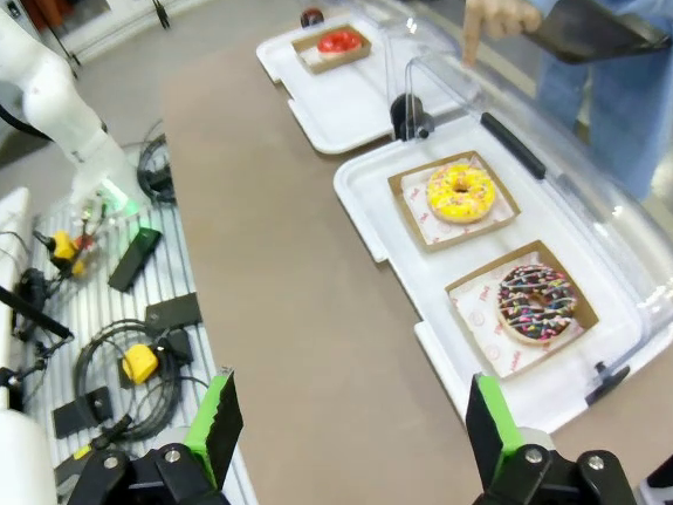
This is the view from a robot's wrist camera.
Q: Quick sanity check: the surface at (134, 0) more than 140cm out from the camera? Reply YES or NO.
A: YES
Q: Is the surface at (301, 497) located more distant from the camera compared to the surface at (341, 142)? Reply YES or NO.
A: NO
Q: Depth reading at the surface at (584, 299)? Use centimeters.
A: About 42cm
